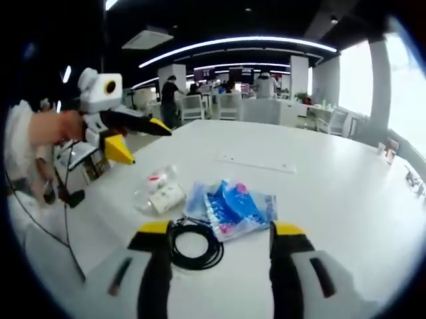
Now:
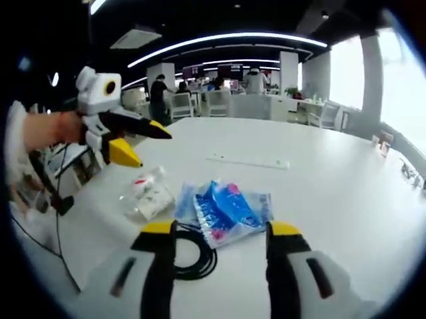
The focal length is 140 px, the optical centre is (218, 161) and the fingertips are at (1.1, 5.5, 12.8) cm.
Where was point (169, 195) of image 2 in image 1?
[181, 191]
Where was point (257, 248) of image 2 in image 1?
[261, 243]
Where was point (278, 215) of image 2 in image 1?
[282, 216]
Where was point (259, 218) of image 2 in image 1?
[264, 217]
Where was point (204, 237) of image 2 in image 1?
[212, 231]
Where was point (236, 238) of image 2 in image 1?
[242, 232]
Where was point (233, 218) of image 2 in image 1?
[240, 215]
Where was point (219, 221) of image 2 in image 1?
[227, 217]
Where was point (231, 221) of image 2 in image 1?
[238, 217]
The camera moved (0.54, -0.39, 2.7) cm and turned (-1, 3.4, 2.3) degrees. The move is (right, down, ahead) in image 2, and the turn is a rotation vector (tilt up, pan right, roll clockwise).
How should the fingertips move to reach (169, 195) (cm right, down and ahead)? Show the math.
Same point in image 1: (181, 191)
Lens distortion: small
Corrected for the turn = (181, 191) rotated by (1, -3.4, -2.3) degrees = (173, 191)
Shift in x = 173 − 169 = 4 px, too small to triangulate
Depth by eye ≈ 28.8 cm
Right of the camera ≈ -10.9 cm
Down from the camera ≈ 7.5 cm
Offset = (right, down, depth) − fingertips = (-10.9, 7.5, 28.8) − (1.1, 5.5, 12.8) = (-12.0, 2.0, 16.0) cm
Is that point where the fingertips would close? no
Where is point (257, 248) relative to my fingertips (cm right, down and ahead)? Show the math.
Same point in image 1: (261, 243)
Lens distortion: too large to triangulate
Depth by eye ≈ 21.3 cm
Right of the camera ≈ 7.0 cm
Down from the camera ≈ 16.0 cm
Offset = (right, down, depth) − fingertips = (7.0, 16.0, 21.3) − (1.1, 5.5, 12.8) = (5.9, 10.5, 8.5) cm
Is that point where the fingertips would close? no
